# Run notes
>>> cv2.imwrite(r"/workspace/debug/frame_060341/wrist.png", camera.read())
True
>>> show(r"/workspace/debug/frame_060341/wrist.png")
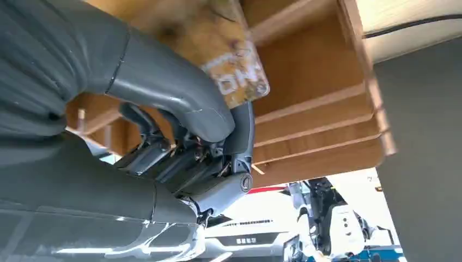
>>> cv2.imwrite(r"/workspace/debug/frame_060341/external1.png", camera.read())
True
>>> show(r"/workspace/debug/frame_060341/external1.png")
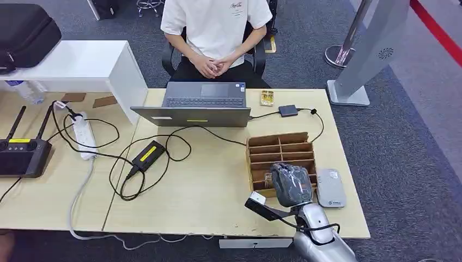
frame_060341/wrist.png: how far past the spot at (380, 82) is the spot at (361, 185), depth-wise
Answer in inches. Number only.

22.5

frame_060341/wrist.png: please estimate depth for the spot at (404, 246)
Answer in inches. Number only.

7.8

